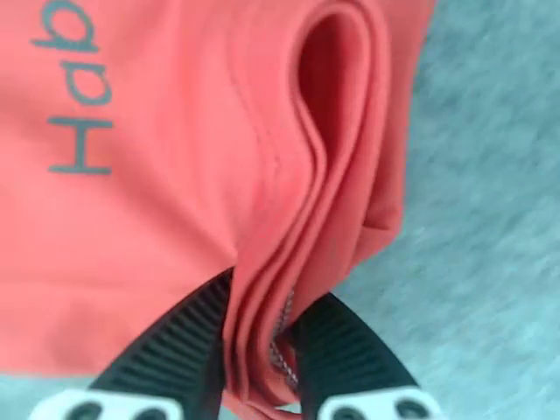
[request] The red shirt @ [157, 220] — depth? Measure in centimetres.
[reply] 13.7
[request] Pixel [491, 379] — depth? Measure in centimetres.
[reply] 18.0
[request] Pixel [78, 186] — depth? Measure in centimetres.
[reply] 13.3
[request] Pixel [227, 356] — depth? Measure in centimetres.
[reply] 10.4
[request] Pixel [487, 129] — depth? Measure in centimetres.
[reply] 13.0
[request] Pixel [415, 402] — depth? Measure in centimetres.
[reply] 7.6
